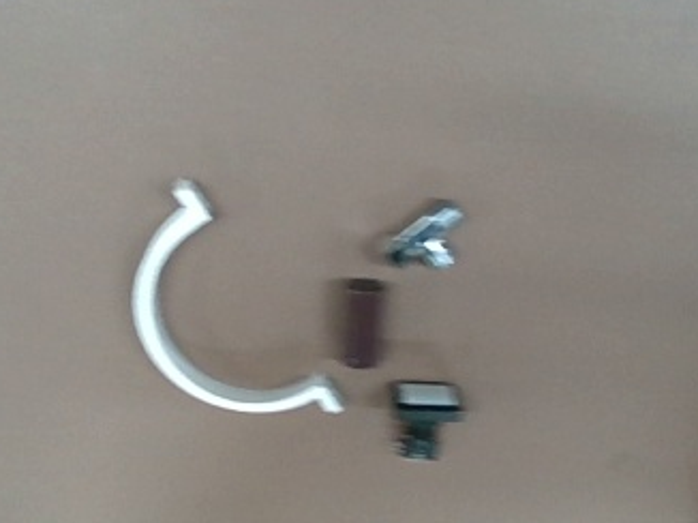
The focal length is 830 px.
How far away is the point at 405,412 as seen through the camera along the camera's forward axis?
0.612 m

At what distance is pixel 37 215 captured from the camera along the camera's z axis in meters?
0.582

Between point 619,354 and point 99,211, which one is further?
point 619,354

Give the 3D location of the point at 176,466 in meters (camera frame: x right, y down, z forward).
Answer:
(-0.135, 0.162, 0.647)

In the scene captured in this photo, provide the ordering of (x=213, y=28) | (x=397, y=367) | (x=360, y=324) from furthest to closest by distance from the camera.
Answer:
(x=397, y=367)
(x=360, y=324)
(x=213, y=28)

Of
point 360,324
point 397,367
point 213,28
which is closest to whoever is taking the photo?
point 213,28

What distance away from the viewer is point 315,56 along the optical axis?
56.3cm

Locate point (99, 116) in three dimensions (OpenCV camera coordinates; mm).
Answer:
(-165, -95, 566)

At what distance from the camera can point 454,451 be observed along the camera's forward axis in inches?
25.94

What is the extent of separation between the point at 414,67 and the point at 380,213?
10.2cm

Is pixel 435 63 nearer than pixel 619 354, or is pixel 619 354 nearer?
pixel 435 63

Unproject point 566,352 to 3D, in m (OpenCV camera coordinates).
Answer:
(0.170, 0.071, 0.639)

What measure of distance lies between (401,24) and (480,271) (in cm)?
18.3

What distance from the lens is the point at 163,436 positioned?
0.638 metres

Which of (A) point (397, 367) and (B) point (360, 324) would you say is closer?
(B) point (360, 324)

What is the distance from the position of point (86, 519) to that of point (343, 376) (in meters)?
0.239

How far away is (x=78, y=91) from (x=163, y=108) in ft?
0.183

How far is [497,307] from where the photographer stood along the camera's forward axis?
0.624 m

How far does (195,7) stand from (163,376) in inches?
10.35

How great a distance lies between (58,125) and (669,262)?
0.449 m

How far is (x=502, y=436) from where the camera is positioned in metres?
0.657

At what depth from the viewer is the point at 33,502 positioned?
64.9 cm

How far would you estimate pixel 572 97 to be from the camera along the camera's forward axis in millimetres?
582
